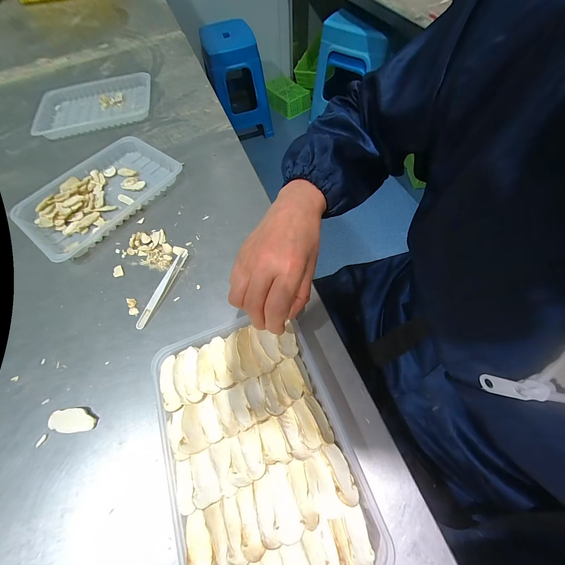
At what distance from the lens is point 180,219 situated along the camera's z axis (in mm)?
387

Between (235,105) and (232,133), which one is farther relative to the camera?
(235,105)

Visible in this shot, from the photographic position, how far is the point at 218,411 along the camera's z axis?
0.24 m

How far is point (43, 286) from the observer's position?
347 mm

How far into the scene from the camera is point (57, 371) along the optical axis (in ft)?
0.97

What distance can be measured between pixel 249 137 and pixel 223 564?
65.97 inches

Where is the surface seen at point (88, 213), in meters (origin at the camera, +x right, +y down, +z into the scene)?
(-0.302, -0.108, 0.387)

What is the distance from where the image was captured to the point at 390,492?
234 mm

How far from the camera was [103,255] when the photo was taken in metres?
0.36

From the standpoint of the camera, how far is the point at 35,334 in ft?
1.04

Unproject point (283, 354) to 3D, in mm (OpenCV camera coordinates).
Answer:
(1, 71, 256)

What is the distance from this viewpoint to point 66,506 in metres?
0.24

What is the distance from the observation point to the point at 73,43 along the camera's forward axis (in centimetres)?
64.5

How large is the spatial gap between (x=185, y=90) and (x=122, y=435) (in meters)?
0.63

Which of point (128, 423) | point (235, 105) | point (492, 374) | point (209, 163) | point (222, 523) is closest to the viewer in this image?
point (492, 374)

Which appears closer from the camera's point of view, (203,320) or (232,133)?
(203,320)

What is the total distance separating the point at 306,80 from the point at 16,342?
1.76 metres

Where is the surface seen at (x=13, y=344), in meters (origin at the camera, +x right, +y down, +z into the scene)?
(-0.335, 0.076, 0.313)

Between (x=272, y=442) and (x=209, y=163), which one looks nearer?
(x=272, y=442)

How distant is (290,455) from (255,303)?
0.439ft

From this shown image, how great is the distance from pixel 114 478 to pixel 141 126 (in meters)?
0.55

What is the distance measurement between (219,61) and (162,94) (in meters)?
0.80

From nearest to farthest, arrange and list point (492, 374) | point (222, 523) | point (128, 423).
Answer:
point (492, 374), point (222, 523), point (128, 423)
